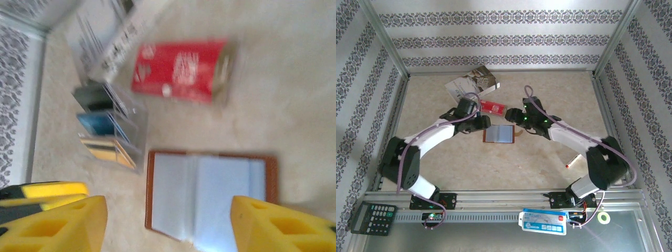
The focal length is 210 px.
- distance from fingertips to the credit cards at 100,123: 22.2 cm
